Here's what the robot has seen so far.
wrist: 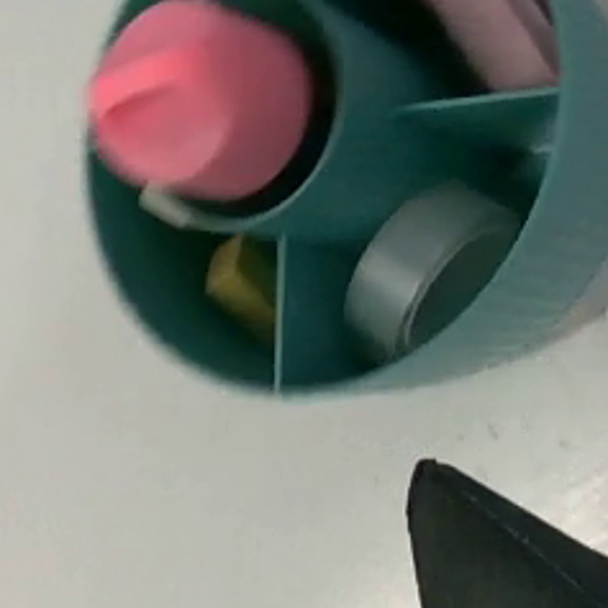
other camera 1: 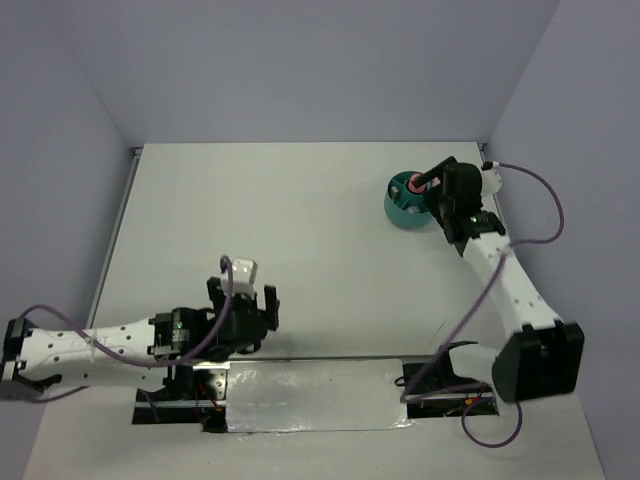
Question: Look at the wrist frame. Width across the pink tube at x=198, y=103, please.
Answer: 4.8 cm

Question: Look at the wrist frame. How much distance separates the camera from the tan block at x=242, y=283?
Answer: 31.6 cm

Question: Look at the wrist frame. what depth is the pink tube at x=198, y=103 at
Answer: 21.1 cm

